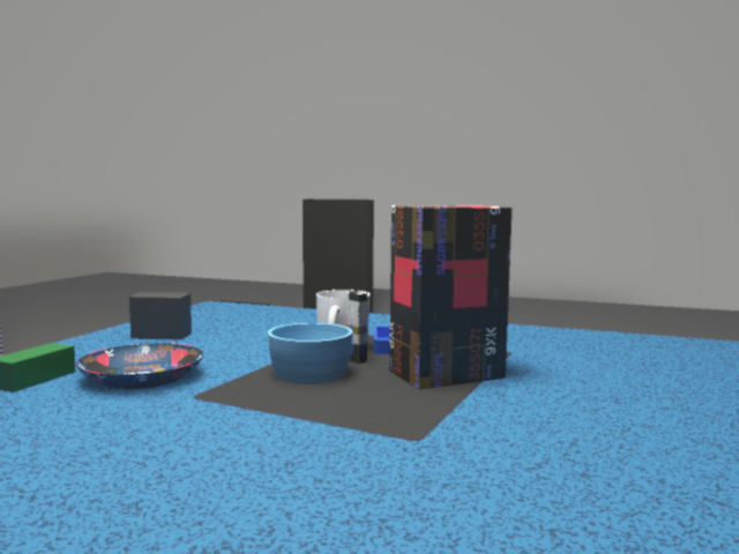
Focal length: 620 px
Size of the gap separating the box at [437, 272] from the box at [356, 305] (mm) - 52 millimetres
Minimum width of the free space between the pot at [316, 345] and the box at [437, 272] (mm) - 50 millimetres
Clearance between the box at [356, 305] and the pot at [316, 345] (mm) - 23 millimetres
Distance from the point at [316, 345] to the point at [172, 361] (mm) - 222 millimetres
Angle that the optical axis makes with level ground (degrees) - 8 degrees
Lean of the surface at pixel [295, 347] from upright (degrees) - 1 degree
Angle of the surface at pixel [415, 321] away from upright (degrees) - 0 degrees
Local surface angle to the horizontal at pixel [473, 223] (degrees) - 90 degrees
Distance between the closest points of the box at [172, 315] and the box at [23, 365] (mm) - 177 millimetres
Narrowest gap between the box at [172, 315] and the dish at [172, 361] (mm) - 127 millimetres
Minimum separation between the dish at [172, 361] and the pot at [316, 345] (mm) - 84 millimetres
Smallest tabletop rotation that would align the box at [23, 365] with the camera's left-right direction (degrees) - 69 degrees
